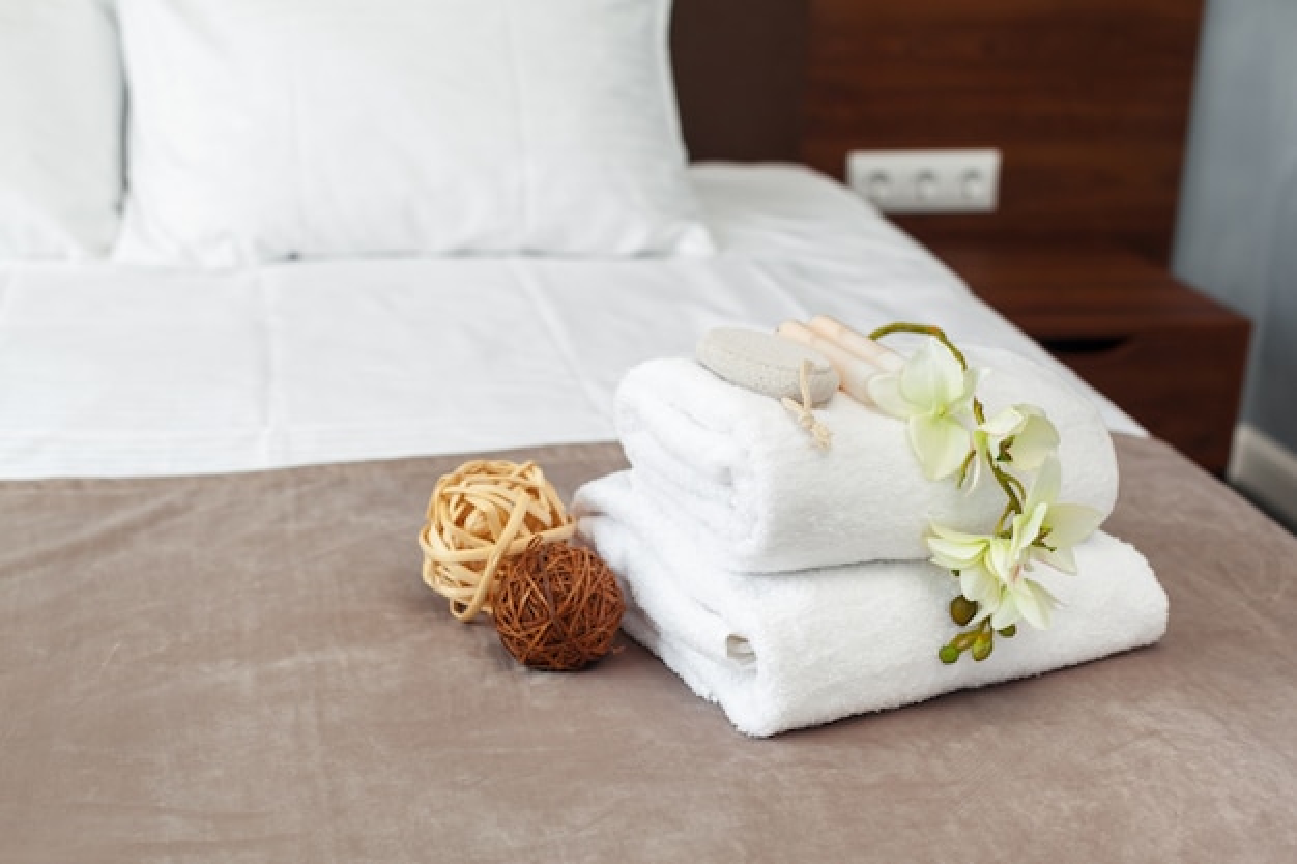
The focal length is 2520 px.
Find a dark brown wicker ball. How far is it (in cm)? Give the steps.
Pixel: (558, 606)
Edges: (512, 558), (603, 655)
Size in the image = sqrt((603 - 512)**2 + (655 - 558)**2) = 133 px
Physical size ~ 8.5 cm
Depth = focal length * physical size / size in the image = 2520 * 8.5 / 133 = 161.1 cm
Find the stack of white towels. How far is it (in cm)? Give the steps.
Pixel: (833, 548)
Edges: (572, 510), (1157, 581)
Size in the image = sqrt((1157 - 572)**2 + (581 - 510)**2) = 589 px
Physical size ~ 36.6 cm
Depth = focal length * physical size / size in the image = 2520 * 36.6 / 589 = 156.6 cm
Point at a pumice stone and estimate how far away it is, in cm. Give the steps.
Pixel: (767, 363)
Edges: (699, 342), (836, 384)
Size in the image = sqrt((836 - 699)**2 + (384 - 342)**2) = 143 px
Physical size ~ 9.1 cm
Depth = focal length * physical size / size in the image = 2520 * 9.1 / 143 = 160.4 cm
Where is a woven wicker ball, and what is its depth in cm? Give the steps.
Pixel: (485, 529)
Edges: (434, 589), (537, 467)
Size in the image = sqrt((537 - 434)**2 + (589 - 467)**2) = 160 px
Physical size ~ 10.6 cm
Depth = focal length * physical size / size in the image = 2520 * 10.6 / 160 = 166.9 cm
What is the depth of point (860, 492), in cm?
153.8
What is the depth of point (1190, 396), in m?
2.87
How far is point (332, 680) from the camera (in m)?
1.61
